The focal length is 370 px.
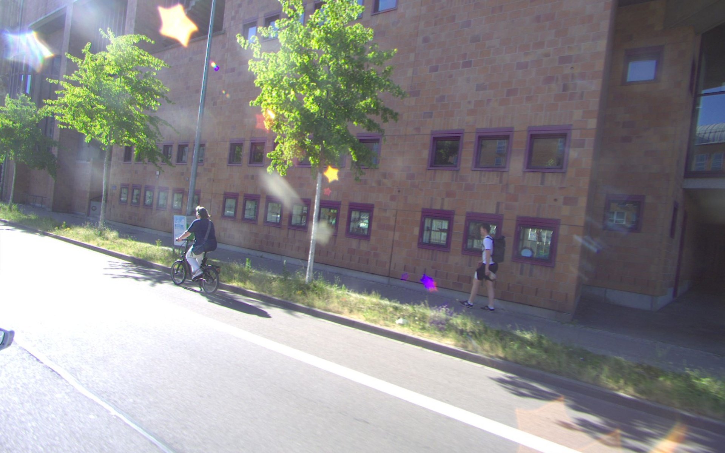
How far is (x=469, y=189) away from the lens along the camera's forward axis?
30.2ft

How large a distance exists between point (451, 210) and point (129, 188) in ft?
54.7

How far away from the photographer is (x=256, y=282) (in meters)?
8.55

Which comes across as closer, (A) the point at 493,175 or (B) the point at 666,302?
(A) the point at 493,175

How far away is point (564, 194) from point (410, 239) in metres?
3.80

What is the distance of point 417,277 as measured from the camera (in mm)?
9879

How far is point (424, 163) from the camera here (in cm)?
993

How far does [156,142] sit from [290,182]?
6.16m

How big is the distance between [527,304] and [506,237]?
1.54 metres

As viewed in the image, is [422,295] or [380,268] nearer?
[422,295]

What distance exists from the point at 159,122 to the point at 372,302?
1221 cm

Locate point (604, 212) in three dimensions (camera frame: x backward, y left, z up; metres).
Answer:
(-10.73, -6.92, 0.66)

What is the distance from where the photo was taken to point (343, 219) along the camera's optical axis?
37.0ft

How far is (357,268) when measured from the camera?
1093 centimetres

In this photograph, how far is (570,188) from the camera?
805 cm

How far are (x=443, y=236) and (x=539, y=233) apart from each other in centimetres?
224

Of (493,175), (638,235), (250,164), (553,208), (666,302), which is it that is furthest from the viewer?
(250,164)

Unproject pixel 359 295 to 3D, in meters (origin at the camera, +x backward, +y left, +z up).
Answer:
(-8.27, 0.10, -1.26)

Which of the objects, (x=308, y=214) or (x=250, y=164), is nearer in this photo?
(x=308, y=214)

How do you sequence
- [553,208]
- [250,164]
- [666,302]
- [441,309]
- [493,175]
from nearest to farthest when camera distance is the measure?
1. [441,309]
2. [553,208]
3. [493,175]
4. [666,302]
5. [250,164]

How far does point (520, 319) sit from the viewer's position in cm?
788

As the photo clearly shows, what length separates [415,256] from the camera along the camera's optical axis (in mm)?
9955

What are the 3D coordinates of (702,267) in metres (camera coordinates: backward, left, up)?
(-18.62, -16.93, -1.49)
